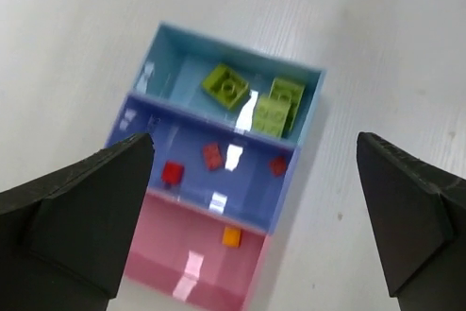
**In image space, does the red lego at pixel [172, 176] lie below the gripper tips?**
yes

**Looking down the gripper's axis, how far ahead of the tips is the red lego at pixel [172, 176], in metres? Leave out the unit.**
0.093

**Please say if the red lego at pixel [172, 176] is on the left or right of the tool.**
left

